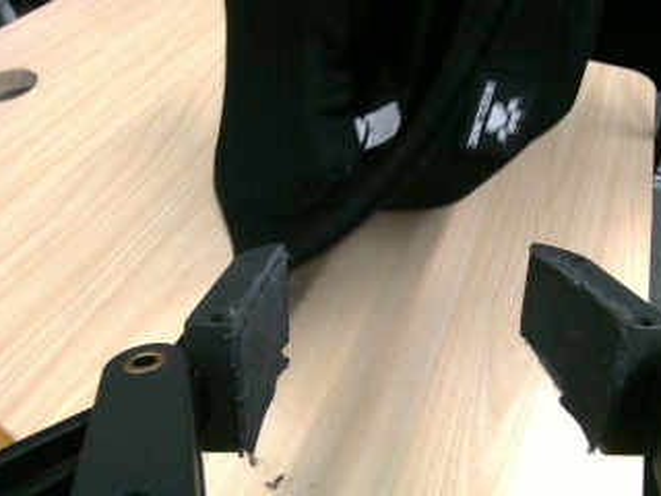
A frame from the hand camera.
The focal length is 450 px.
Quick one: depth of point <58, 306>, in millimetres? Reply in plain English.
The distance between the lens and point <58, 306> is 262 mm.

is point <657, 447> further away than 100 mm from cam
(Y/N)
N

Point <155, 294>: how much farther than point <453, 424>, in millimetres? Reply in plain English.
Seen from the camera, point <155, 294> lies further off than point <453, 424> by about 53 mm.

